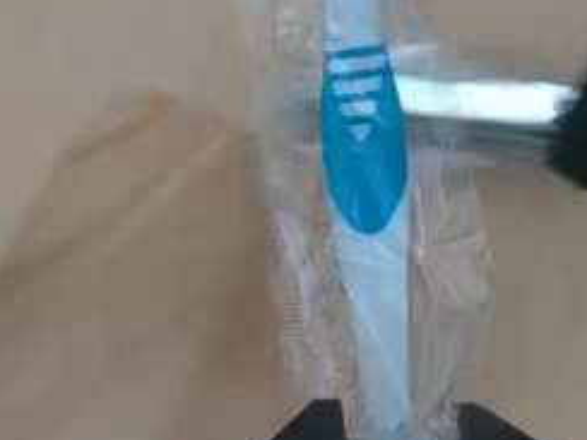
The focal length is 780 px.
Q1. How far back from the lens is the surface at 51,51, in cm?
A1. 18.8 cm

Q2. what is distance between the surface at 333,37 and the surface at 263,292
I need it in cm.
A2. 6.1 cm

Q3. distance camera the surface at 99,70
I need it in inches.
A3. 7.4 in

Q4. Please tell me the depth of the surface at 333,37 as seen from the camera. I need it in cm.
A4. 12.7 cm

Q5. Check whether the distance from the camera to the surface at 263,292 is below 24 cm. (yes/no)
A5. Yes

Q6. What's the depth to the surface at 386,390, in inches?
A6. 4.1 in

